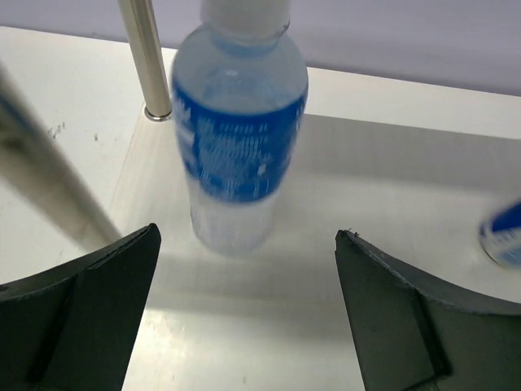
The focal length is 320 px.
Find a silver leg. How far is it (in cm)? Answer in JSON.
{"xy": [136, 11], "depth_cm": 22.8}
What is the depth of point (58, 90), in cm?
40.9
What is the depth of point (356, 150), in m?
0.328
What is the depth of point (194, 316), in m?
0.297
